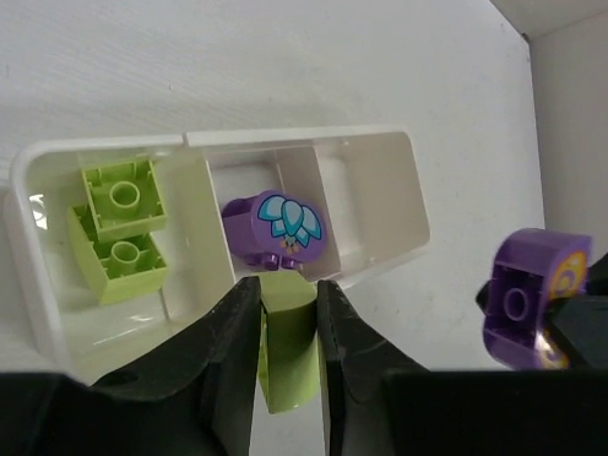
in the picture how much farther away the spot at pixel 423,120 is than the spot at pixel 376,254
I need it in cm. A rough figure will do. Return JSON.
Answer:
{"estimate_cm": 11}
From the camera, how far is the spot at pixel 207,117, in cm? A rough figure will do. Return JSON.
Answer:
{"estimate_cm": 31}
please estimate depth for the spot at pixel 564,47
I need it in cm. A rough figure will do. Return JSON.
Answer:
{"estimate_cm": 80}
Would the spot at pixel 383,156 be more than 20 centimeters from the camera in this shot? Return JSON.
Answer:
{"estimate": true}
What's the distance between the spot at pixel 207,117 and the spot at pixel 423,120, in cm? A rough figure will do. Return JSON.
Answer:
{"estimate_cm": 27}
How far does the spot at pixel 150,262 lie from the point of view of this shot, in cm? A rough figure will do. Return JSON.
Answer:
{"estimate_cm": 24}
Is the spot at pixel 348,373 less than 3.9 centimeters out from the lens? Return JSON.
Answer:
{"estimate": false}
